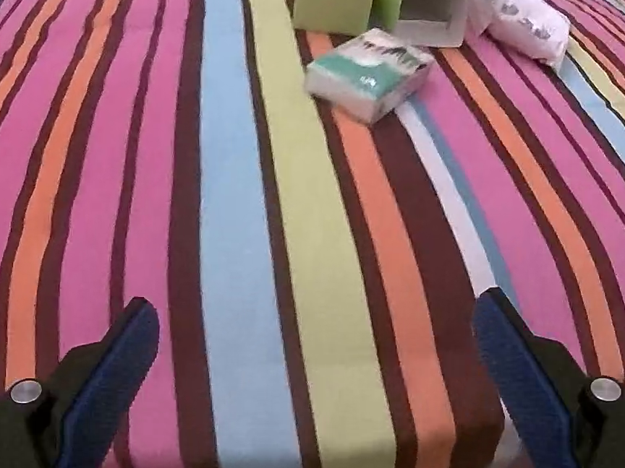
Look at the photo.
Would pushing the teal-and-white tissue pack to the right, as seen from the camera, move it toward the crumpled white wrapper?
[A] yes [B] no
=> [A]
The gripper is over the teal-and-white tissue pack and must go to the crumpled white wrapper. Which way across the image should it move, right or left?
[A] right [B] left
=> [A]
